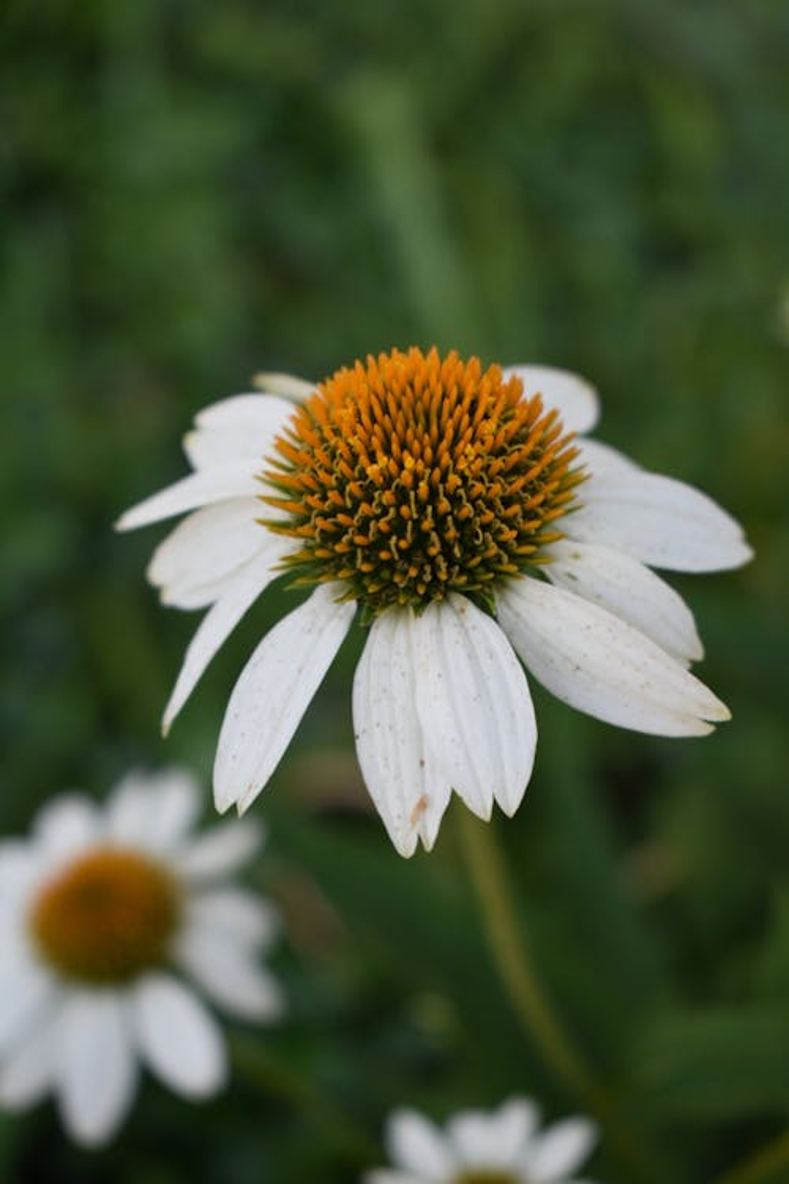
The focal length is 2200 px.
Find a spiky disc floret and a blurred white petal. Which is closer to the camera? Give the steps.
Spiky disc floret: pixel (420, 479), depth ~ 23.4 cm
Blurred white petal: pixel (95, 1066), depth ~ 30.7 cm
Compare the depths: 23.4 < 30.7
Closer to the camera: spiky disc floret
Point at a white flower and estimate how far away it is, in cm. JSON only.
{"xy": [436, 572], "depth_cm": 23.0}
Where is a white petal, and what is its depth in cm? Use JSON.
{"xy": [395, 734], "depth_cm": 21.7}
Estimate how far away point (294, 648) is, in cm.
22.4
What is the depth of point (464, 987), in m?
0.312
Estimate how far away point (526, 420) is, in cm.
23.9
